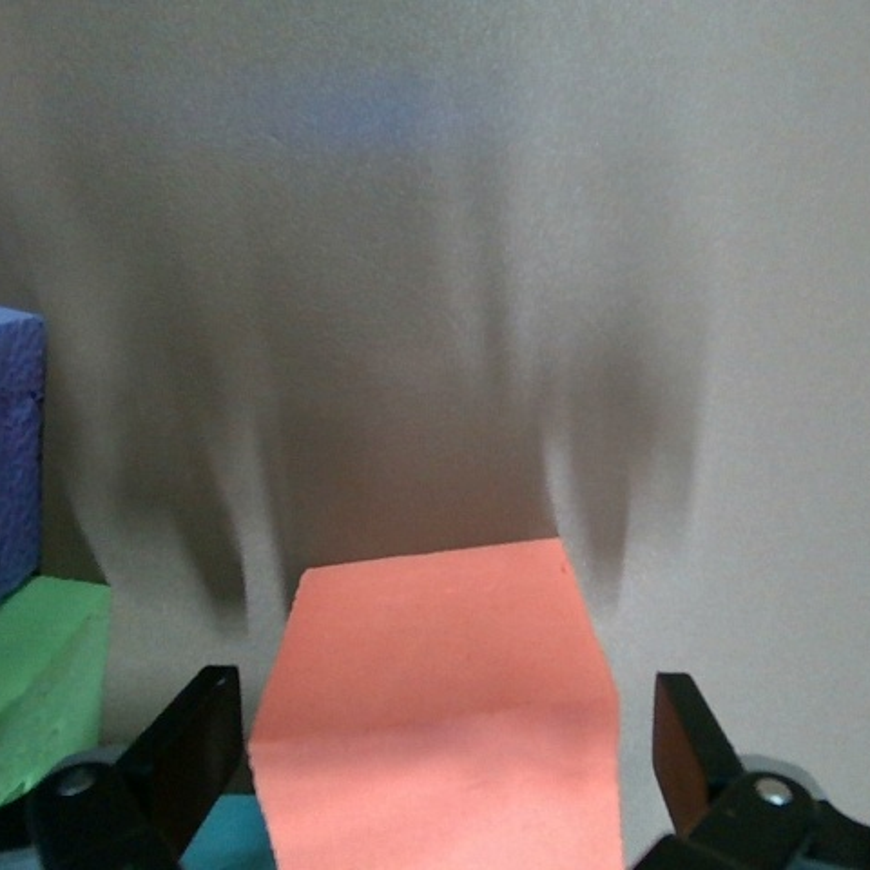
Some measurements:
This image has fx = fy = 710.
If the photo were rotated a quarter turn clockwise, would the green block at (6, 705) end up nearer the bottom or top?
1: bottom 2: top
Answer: 2
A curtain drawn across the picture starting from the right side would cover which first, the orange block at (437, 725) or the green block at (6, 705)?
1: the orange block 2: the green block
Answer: 1
